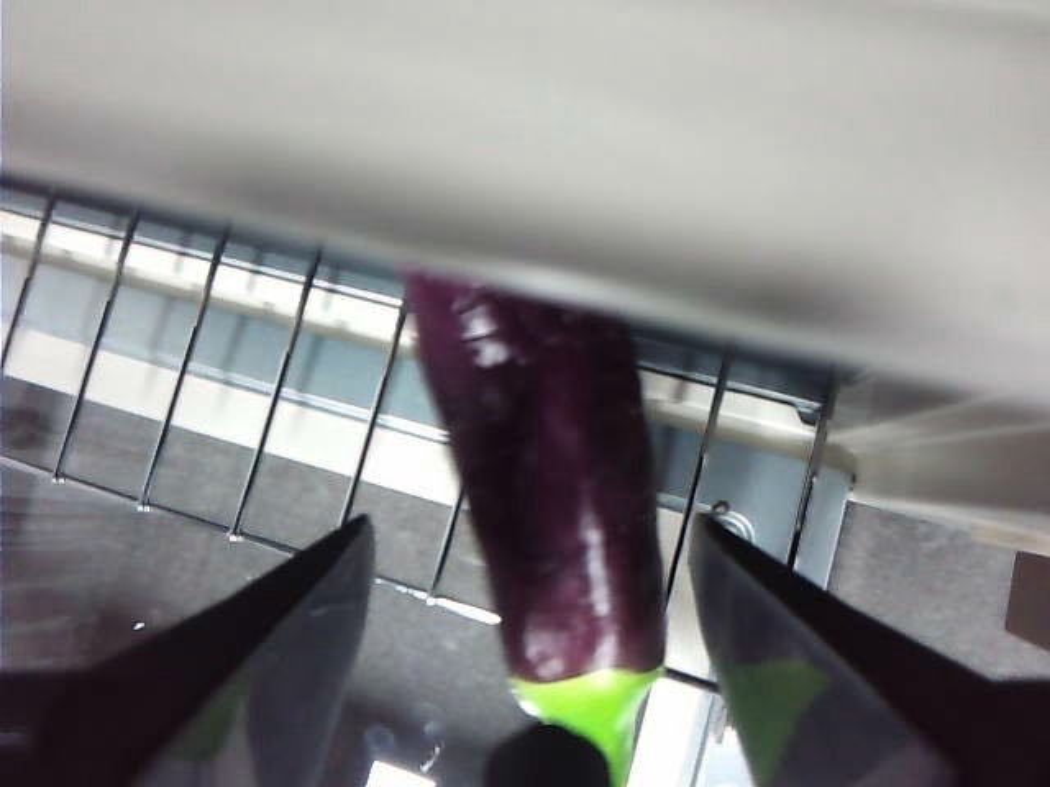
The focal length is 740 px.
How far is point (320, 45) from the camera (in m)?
0.081
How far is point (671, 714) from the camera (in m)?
0.181
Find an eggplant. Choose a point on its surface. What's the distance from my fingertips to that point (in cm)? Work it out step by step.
Where the fingertips would meet: at (537, 533), depth ≈ 13.4 cm
Eggplant: at (534, 381), depth ≈ 11.7 cm
Forward = object depth − fingertip depth = 11.7 − 13.4 = -1.7 cm
Right of the fingertips ≈ -0.1 cm
Down from the fingertips ≈ -2.7 cm
Distance = √(forward² + right² + down²) = √((-1.7)² + (-0.1)² + (-2.7)²) = 3.2 cm
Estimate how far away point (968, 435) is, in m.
0.127
